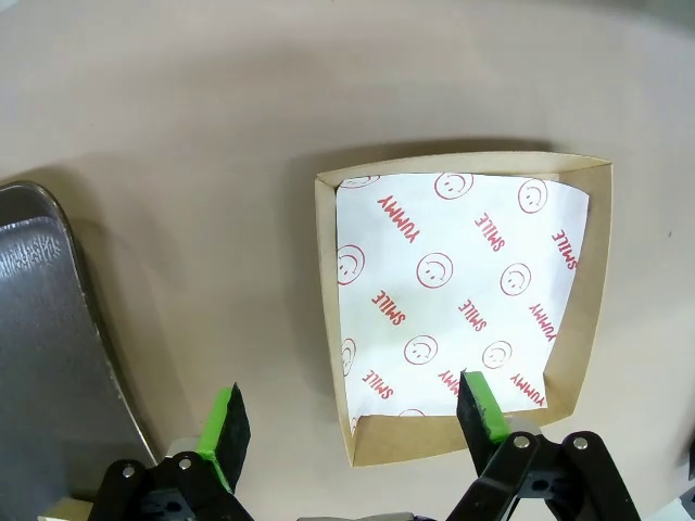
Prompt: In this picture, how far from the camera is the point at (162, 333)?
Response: Around 180 millimeters

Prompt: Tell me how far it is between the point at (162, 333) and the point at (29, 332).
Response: Around 90 millimeters

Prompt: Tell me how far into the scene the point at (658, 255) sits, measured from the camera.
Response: Around 193 millimeters

